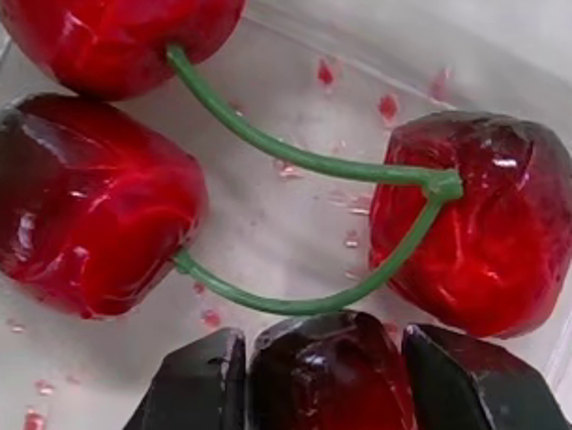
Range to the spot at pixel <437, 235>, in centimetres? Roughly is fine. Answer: Around 9 centimeters.
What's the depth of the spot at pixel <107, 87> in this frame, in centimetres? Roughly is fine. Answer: The depth is 10 centimeters.
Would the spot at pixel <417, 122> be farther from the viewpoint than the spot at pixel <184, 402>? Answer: Yes
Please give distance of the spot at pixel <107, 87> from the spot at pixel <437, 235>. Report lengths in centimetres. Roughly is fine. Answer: 5 centimeters
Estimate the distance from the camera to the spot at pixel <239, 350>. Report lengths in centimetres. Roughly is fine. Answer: Roughly 10 centimeters from the viewpoint.
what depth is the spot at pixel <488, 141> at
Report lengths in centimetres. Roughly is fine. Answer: Depth: 10 centimeters.
